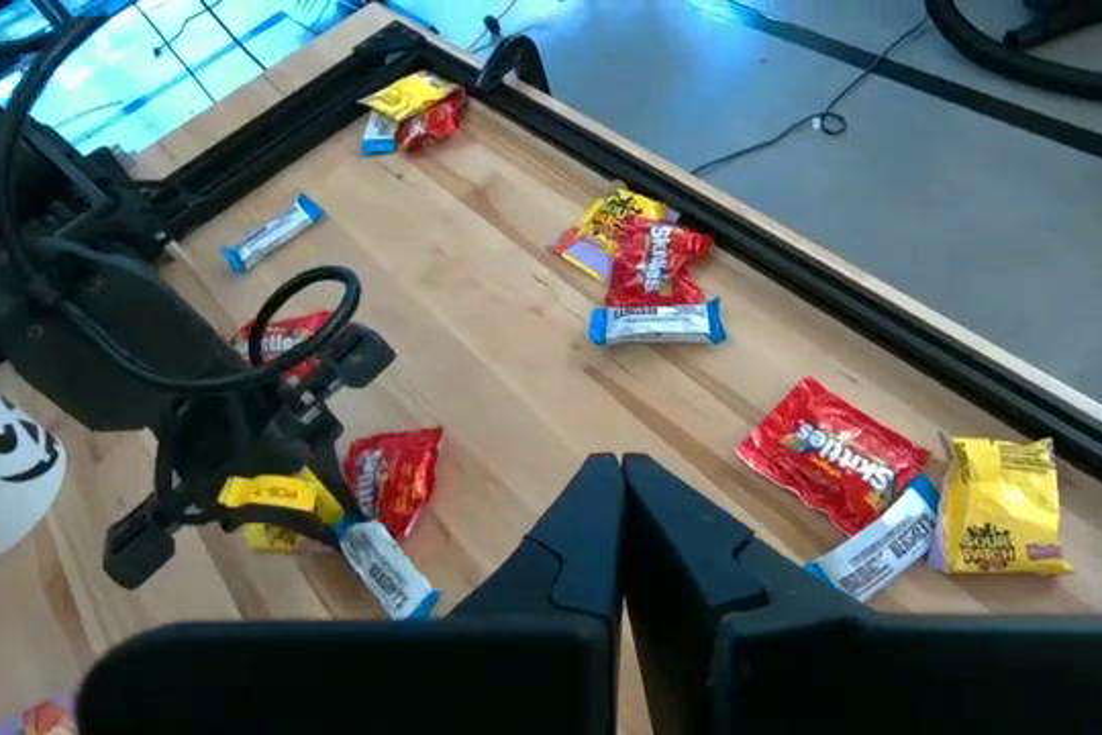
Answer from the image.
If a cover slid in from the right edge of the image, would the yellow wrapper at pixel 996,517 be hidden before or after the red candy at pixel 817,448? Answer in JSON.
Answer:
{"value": "before"}
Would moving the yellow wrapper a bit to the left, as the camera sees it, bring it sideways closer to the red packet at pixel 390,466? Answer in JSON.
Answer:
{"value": "yes"}
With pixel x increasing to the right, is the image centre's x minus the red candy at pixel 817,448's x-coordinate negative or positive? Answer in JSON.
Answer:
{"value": "negative"}
